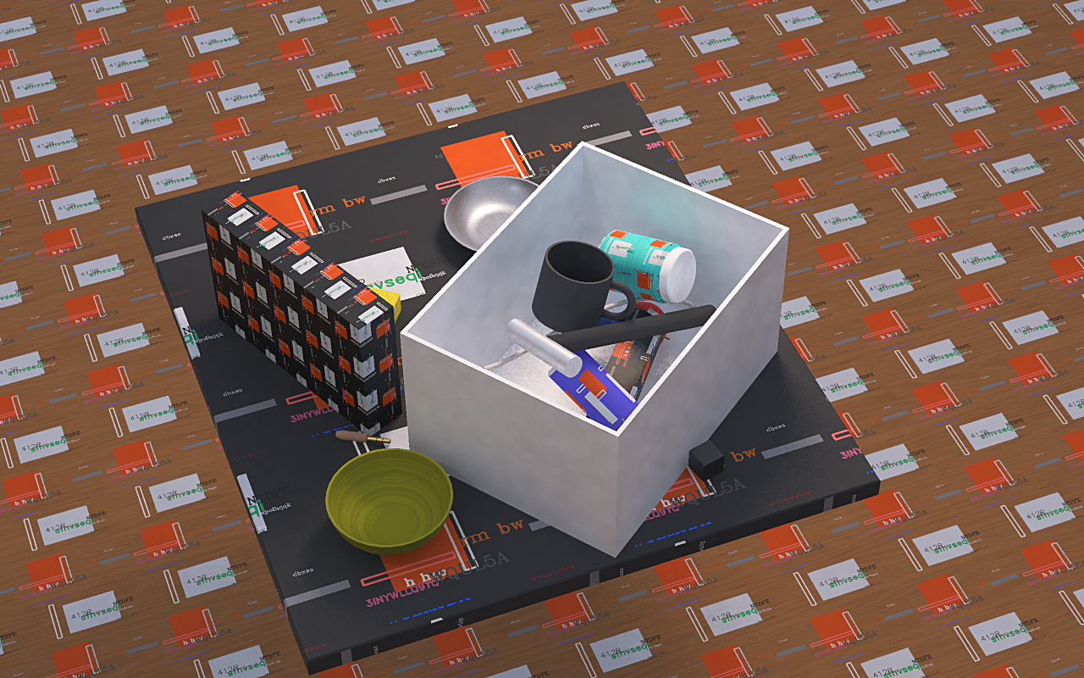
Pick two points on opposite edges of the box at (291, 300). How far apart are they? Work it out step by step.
Actual size ≈ 31.9 cm
Opposite edges: (205, 232), (399, 385)
Size in the image = sqrt((399 - 205)^2 + (385 - 232)^2) = 247 px
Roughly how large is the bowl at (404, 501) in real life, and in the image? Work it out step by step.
Actual size ≈ 15.1 cm
Opposite edges: (325, 501), (451, 501)
Size in the image = 451 - 325 = 126 px
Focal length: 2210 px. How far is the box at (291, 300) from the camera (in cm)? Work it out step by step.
Distance = focal length * actual size / size in the image = 2210 * 31.9 / 247 = 285.4 cm
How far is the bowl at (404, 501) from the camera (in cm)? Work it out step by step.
Distance = focal length * actual size / size in the image = 2210 * 15.1 / 126 = 264.8 cm
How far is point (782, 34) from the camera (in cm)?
469.4
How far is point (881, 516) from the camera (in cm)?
379.1
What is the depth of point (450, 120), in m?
4.51
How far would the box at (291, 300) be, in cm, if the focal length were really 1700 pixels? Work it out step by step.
Distance = focal length * actual size / size in the image = 1700 * 31.9 / 247 = 219.6 cm
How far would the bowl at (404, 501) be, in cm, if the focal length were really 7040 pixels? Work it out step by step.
Distance = focal length * actual size / size in the image = 7040 * 15.1 / 126 = 843.7 cm
